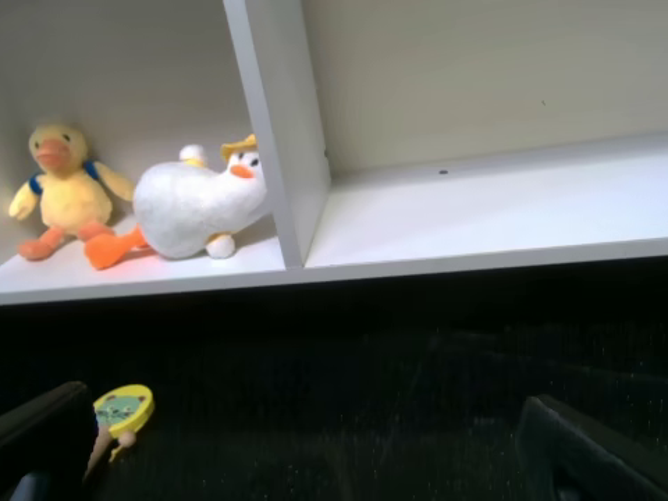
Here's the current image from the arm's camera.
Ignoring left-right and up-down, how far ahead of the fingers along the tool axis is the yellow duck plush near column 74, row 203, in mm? 332 mm
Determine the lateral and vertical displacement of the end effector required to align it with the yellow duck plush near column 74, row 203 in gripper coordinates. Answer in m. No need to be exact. Left: 0.24 m; down: 0.09 m
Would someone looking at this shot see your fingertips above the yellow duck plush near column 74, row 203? No
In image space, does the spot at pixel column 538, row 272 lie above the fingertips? Yes
